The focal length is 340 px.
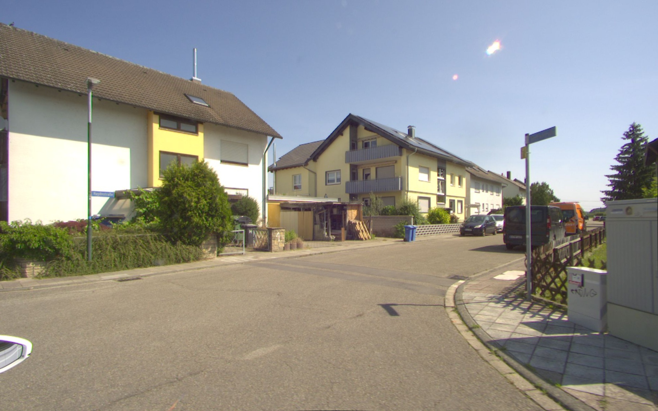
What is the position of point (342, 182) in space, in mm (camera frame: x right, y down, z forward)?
(1339, -2764, 33151)

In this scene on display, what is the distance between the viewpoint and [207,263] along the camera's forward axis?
1130 centimetres

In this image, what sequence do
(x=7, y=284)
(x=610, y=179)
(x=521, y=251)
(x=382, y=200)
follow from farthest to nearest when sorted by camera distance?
(x=610, y=179), (x=382, y=200), (x=521, y=251), (x=7, y=284)

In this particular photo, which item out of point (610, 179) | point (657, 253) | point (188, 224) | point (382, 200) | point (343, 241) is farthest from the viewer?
point (610, 179)

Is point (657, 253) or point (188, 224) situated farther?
point (188, 224)

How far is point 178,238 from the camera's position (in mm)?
11514

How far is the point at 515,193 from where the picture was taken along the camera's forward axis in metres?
67.1

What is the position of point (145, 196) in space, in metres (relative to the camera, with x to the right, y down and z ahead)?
(-7.99, -0.64, 14.61)

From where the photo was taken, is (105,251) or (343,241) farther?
(343,241)

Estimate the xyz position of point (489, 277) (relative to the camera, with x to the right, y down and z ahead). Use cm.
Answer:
(404, 160, 851)

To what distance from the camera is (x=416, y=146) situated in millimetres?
28475

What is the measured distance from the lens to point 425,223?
26113 millimetres

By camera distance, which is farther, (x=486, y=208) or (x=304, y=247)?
(x=486, y=208)

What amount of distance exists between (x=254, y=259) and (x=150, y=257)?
3.36 metres

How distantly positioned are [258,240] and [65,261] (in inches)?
354

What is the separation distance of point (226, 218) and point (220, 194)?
3.11 ft

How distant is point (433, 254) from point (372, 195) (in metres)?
19.4

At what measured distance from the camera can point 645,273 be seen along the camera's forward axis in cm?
368

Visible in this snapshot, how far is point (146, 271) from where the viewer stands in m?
9.65

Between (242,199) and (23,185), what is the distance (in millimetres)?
9600

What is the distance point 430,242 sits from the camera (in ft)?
66.1

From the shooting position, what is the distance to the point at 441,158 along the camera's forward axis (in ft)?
106

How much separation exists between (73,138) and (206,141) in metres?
6.33
